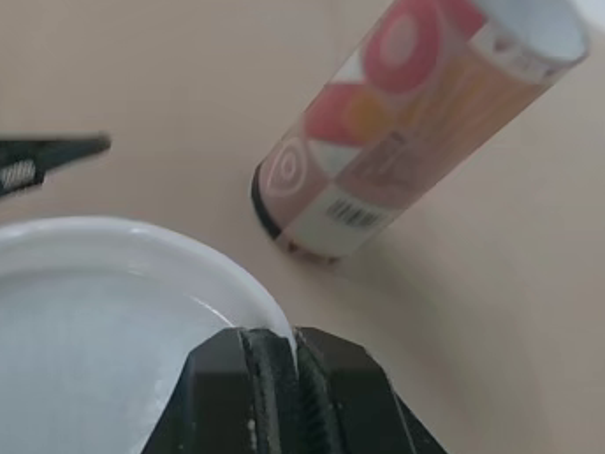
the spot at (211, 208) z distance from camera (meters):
0.334
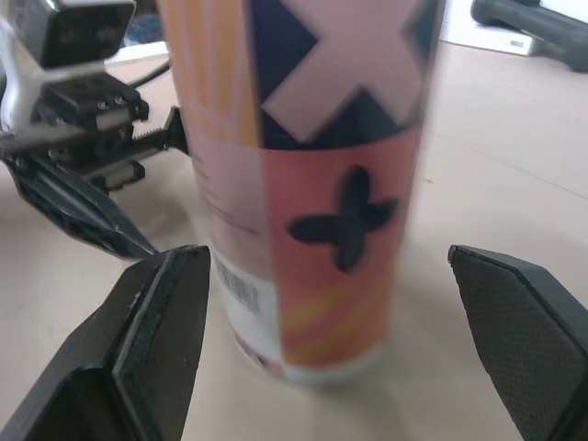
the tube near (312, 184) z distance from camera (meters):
0.083
